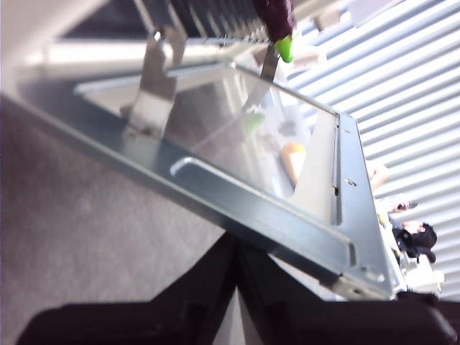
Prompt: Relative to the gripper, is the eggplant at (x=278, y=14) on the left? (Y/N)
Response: N

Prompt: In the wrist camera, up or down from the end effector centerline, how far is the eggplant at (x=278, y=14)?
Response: Up: 10.1 centimeters

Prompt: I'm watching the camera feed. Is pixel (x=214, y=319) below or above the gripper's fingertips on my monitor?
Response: Below

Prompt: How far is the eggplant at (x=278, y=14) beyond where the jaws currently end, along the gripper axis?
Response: 21.6 centimeters

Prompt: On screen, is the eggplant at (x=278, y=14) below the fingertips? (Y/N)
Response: N

